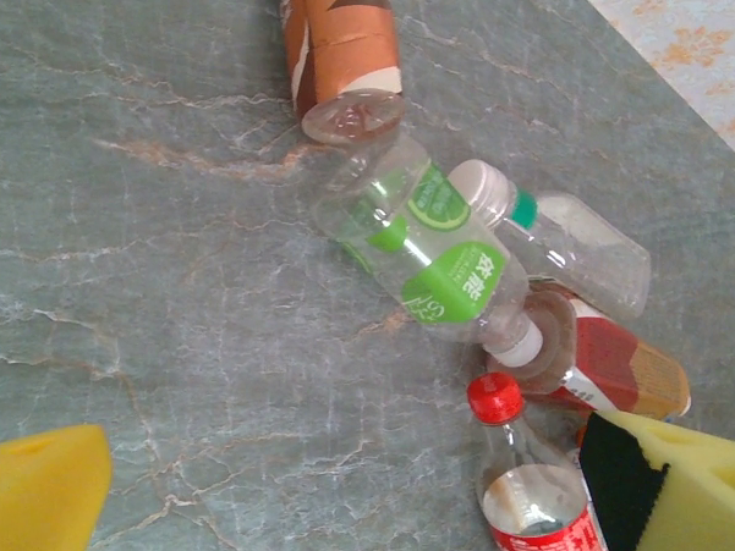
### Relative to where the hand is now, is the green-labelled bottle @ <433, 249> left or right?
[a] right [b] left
[a]

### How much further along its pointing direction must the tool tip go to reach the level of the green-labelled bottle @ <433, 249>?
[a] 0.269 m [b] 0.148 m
[b]

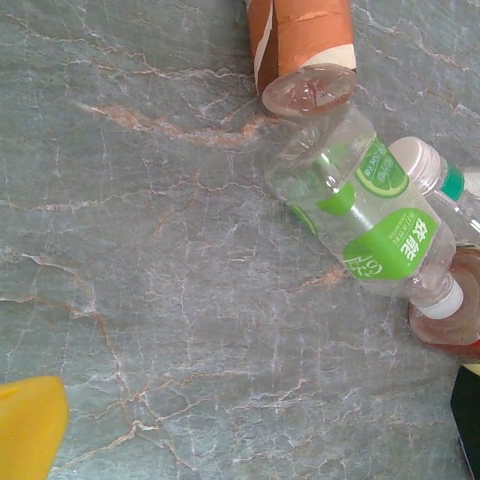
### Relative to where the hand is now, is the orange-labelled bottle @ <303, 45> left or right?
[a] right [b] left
[a]

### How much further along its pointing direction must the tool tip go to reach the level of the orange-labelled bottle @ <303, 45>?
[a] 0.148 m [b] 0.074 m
[a]

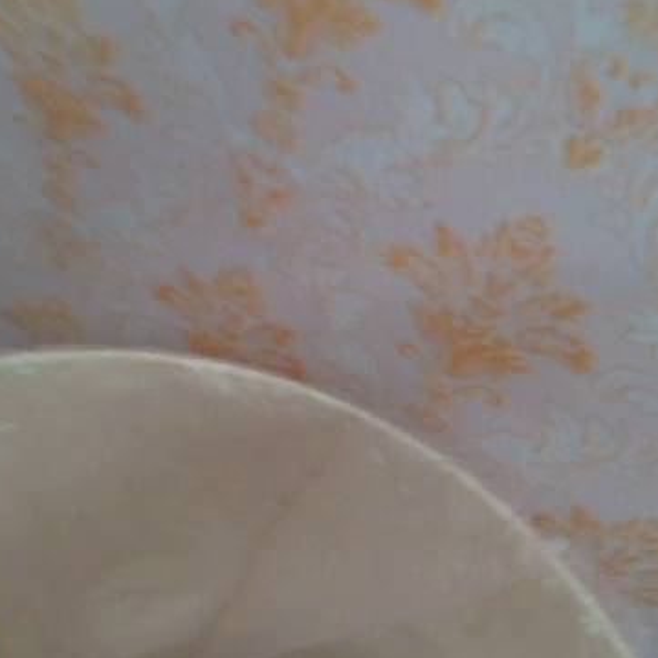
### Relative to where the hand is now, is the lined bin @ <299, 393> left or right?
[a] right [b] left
[b]

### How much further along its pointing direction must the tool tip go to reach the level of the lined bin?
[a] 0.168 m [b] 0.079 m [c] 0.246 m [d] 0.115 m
[d]

